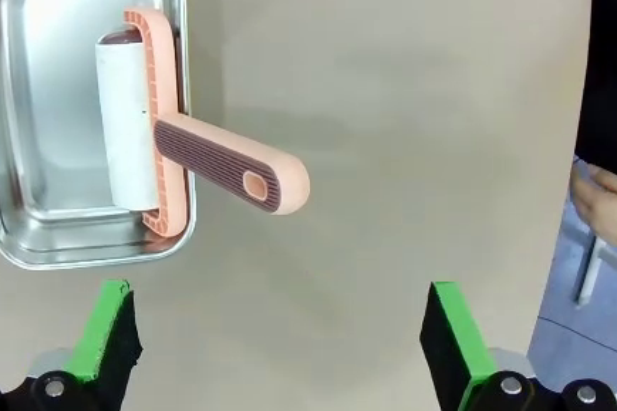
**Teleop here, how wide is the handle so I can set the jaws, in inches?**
0.9 in

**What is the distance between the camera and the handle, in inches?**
7.9 in

